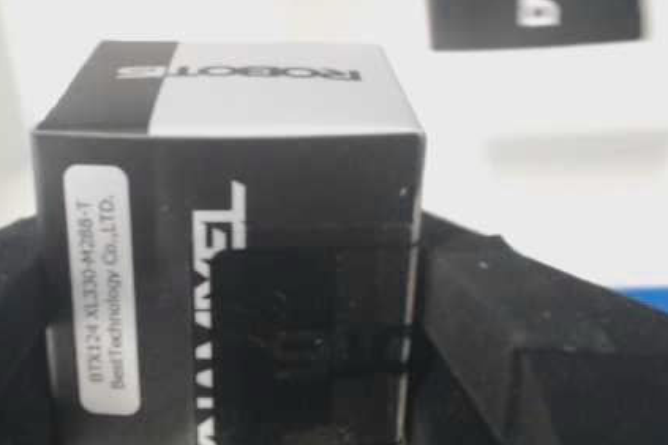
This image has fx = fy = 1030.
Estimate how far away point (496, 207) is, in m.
0.296
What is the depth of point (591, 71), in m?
0.277
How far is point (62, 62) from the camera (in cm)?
30.1
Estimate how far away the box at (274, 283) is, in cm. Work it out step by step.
Actual size: about 4.4 cm
Edge pixels: (50, 282), (413, 285)
Size in the image = sqrt((413 - 50)^2 + (285 - 282)^2) = 363 px
Depth = focal length * actual size / size in the image = 1030 * 4.4 / 363 = 12.5 cm
